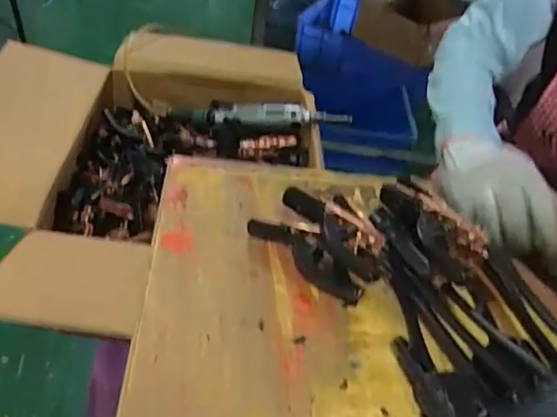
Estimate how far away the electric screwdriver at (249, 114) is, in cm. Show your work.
Opposite edges: (169, 115), (349, 115)
Physical size across the line of sight ≈ 29.9 cm
Size in pixels = 349 - 169 = 180 px
Focal length ≈ 540 px
Depth = focal length × physical size / size in pixels = 540 × 29.9 / 180 = 89.7 cm
